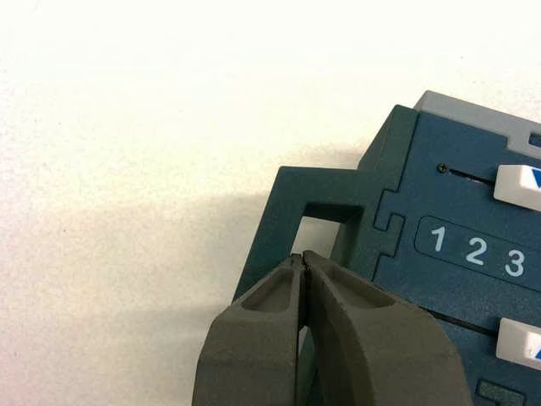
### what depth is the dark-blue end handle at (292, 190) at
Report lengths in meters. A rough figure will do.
0.15 m

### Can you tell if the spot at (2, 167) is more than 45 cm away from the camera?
No

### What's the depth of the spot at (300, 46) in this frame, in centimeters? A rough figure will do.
25 cm

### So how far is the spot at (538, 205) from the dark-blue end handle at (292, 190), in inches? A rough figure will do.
4 in

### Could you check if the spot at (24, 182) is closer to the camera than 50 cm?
Yes

